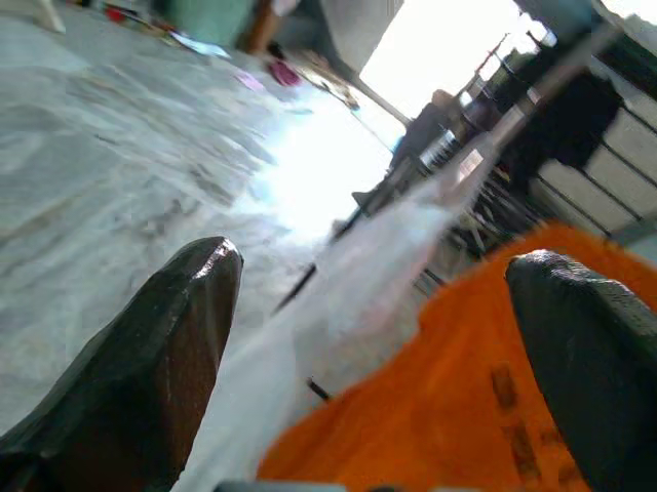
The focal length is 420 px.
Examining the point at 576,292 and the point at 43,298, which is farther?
the point at 43,298

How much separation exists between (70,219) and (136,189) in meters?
0.195

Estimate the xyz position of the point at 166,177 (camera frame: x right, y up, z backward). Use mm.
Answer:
(-455, 180, -1159)

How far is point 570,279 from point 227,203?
3.920 feet

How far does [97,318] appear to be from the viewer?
821mm

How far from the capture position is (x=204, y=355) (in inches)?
3.04

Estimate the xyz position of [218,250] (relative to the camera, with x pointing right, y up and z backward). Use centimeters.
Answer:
(-2.4, -0.2, -9.0)

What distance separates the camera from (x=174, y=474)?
0.070 metres

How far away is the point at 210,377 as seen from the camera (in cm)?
8.4

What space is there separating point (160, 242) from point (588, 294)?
102.7 cm

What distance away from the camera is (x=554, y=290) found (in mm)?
82

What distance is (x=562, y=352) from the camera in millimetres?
78

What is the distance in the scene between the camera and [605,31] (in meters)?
0.233

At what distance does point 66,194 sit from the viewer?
95.1 centimetres

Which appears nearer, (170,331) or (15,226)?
(170,331)

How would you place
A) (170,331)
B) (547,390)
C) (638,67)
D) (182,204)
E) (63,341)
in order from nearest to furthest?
(170,331) < (547,390) < (638,67) < (63,341) < (182,204)

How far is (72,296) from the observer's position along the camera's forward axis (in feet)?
2.703

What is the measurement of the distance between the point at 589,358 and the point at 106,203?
3.583 ft

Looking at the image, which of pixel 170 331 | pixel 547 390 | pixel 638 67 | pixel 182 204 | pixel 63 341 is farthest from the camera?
pixel 182 204

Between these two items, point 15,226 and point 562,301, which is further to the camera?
point 15,226

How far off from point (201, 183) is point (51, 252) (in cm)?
45.8

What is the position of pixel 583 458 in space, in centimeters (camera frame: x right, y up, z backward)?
(4.6, -4.0, -7.5)
